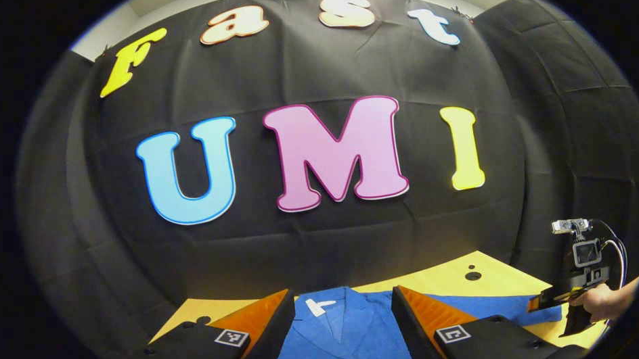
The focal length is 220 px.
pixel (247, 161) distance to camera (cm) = 56.6
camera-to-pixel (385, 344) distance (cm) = 29.8
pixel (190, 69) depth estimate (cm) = 51.5
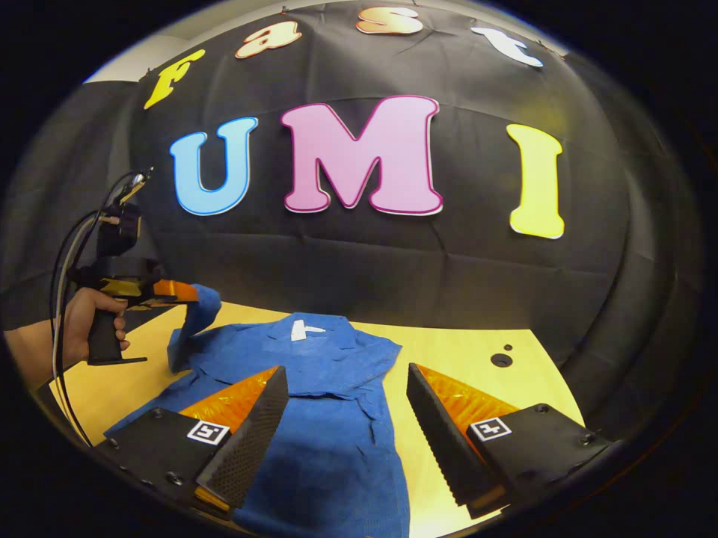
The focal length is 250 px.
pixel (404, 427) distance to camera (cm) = 28.6
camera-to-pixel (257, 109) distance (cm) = 44.9
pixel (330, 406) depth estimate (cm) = 32.6
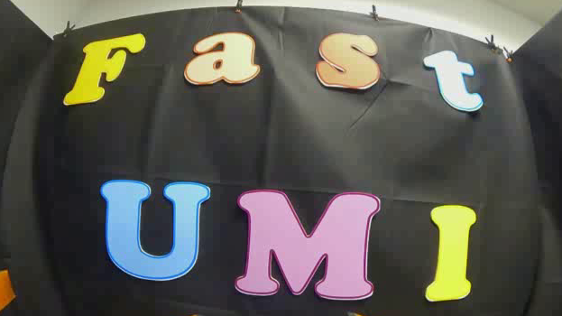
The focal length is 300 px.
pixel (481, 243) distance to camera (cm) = 67.7
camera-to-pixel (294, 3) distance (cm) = 114.4
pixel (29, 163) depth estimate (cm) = 65.1
